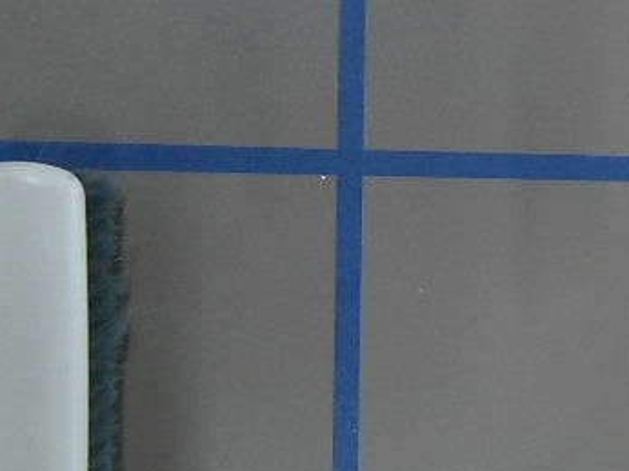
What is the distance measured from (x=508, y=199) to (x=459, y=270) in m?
0.03

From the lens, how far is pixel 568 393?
0.32m

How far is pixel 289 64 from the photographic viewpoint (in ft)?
1.06

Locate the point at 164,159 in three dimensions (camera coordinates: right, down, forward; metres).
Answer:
(-0.055, -0.028, 0.323)

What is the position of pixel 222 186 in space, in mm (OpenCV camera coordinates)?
(-34, -18, 322)

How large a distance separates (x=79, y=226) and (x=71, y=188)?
0.039 feet

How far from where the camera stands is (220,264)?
0.32 m

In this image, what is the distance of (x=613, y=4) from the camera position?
1.057ft

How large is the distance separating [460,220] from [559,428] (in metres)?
0.09

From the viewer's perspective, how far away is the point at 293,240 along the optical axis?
0.32m

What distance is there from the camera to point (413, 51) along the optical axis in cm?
32.3

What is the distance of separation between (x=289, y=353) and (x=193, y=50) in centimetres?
11.8

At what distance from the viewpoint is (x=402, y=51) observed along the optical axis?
323 mm

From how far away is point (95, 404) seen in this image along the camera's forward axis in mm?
313

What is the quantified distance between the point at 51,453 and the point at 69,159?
111mm

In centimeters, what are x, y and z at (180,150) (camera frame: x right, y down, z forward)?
(-4.9, -3.1, 32.3)

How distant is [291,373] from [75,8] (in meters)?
0.15

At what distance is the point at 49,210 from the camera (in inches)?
10.64
